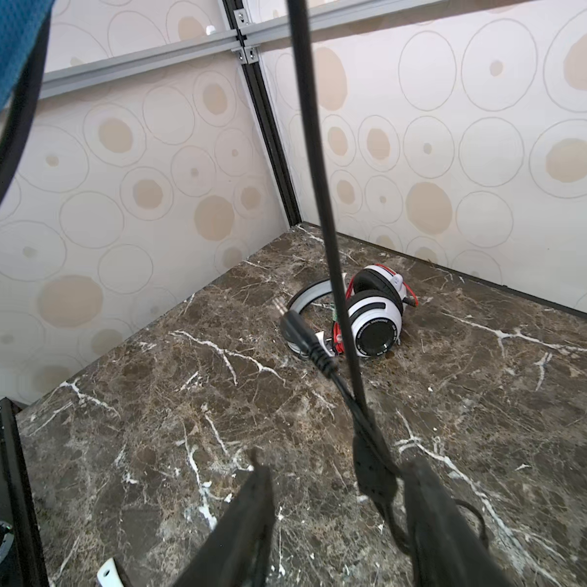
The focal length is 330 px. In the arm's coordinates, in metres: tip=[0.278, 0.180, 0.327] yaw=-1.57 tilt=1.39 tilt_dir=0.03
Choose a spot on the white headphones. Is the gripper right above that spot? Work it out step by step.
White headphones: pixel (375, 294)
Going straight down, the gripper lands: below the image
Gap right in the image ≈ 0.020 m
Gap up in the image ≈ 0.343 m
Image right, in the arm's axes = (cos(yaw), sin(yaw)) = (cos(-1.57), sin(-1.57)) = (0.001, -1.000)
Image up, in the arm's axes = (-sin(yaw), cos(yaw)) = (1.000, 0.001)
Move = gap right × image right + gap up × image up = 0.020 × (0.001, -1.000) + 0.343 × (1.000, 0.001) = (0.343, -0.020) m
New position = tip + move = (0.278, 0.180) + (0.343, -0.020) = (0.621, 0.160) m
Distance to move = √(0.343² + (-0.020)²) = 0.344 m
Lined up (within 0.02 m)? 0.344 ≥ 0.02, so no
